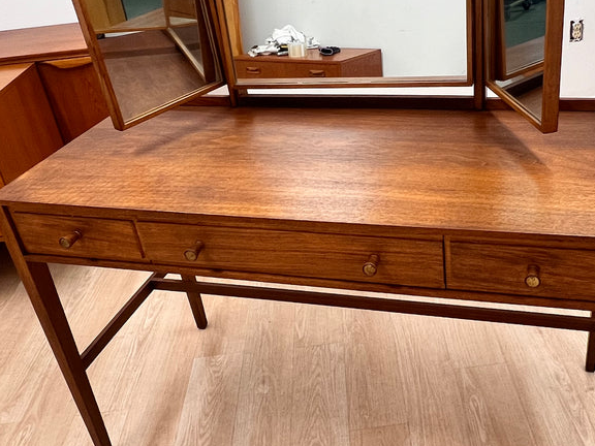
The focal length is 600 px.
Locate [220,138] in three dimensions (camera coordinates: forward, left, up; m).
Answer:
(1.33, 0.16, 0.19)

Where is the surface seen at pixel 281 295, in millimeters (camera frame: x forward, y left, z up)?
(1524, 34, -177)

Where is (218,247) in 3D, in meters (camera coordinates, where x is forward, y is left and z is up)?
(1.11, 0.14, -0.04)

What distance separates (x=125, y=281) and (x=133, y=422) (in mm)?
701

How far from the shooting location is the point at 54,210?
1.19 meters

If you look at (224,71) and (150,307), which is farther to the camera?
(150,307)

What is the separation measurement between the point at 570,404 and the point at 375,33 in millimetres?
1065

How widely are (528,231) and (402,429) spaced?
2.80 ft

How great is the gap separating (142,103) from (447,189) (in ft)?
2.43

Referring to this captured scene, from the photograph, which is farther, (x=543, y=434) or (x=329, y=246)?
(x=543, y=434)

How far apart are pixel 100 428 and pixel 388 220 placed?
100cm

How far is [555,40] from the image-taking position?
36.8 inches

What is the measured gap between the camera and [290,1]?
1.39 m

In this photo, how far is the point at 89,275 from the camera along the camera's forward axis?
2396 mm

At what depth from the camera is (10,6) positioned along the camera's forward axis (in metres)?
2.57

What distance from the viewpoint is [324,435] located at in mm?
1576

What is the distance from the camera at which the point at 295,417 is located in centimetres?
165

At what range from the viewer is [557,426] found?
4.81 feet

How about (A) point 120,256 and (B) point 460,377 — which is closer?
(A) point 120,256

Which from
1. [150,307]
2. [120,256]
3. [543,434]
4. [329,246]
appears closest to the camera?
[329,246]

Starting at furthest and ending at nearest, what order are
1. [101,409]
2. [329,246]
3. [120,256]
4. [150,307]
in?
[150,307], [101,409], [120,256], [329,246]

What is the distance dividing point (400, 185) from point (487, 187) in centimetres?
15

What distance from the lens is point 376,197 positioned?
102cm
